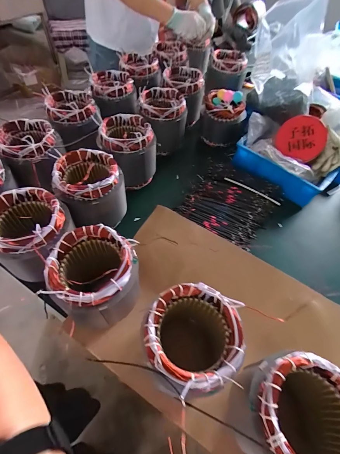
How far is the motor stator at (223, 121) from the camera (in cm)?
84.7
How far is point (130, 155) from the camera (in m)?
0.616
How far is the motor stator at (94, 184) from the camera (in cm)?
59.2
